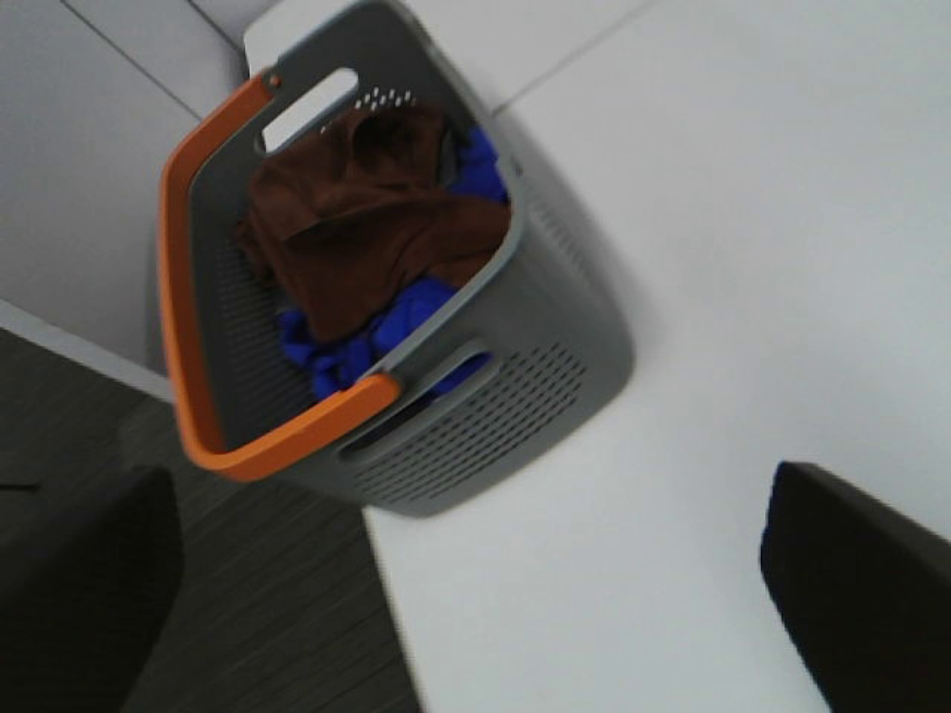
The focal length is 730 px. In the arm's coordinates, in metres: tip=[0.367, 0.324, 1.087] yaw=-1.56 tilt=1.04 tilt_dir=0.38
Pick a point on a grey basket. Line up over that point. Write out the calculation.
Grey basket: at (572, 334)
Going straight down, the gripper lands at: (823, 708)
Error right in the picture: about -0.081 m
Error up in the picture: about 0.201 m
Picture right, in the arm's axes = (cos(yaw), sin(yaw)) = (cos(-1.56), sin(-1.56)) = (0.011, -1.000)
Picture up, in the arm's axes = (-sin(yaw), cos(yaw)) = (1.000, 0.011)
Move = error right * picture right + error up * picture up = -0.081 * (0.011, -1.000) + 0.201 * (1.000, 0.011) = (0.200, 0.083) m
New position = tip + move = (0.367, 0.324) + (0.200, 0.083) = (0.567, 0.407) m
Distance to move = sqrt(0.200^2 + 0.083^2) = 0.217 m
Lined up to begin with (within 0.02 m)? 0.217 >= 0.02, so no
